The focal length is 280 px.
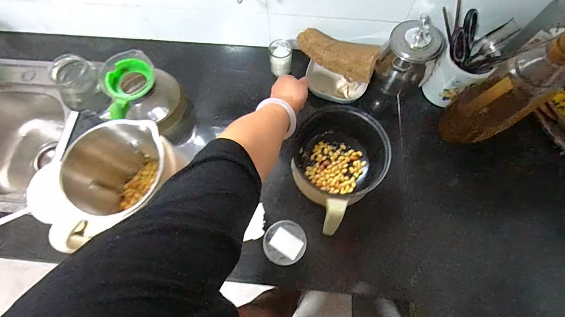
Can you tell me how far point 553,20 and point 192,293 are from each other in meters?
0.716

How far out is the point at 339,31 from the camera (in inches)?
25.61

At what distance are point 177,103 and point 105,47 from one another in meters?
0.363

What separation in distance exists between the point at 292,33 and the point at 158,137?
1.438ft

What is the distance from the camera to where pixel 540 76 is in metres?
0.427

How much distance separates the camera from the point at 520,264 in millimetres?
704

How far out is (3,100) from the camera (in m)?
0.786

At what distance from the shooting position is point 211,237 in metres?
0.256

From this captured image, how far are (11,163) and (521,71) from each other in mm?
1252

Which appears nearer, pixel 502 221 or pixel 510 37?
pixel 510 37

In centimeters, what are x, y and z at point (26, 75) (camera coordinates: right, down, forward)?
(-71.0, -22.9, 77.5)

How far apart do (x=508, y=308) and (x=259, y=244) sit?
26.40 inches

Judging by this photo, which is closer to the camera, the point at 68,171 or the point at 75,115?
the point at 68,171

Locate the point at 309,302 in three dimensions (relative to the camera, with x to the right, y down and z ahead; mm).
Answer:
(110, 597, 1156)

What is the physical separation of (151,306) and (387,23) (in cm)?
65.9

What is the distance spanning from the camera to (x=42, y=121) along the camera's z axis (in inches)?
34.28

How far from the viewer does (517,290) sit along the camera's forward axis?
704 mm

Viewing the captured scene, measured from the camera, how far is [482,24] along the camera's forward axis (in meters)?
0.580

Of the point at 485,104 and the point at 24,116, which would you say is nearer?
the point at 485,104

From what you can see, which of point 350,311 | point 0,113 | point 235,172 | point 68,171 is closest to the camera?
point 235,172

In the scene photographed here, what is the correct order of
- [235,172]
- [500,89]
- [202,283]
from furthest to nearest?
[500,89]
[235,172]
[202,283]

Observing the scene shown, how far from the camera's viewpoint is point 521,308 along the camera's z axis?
0.698 meters

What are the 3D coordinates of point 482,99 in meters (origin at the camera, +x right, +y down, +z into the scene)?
(0.357, -0.106, 0.499)
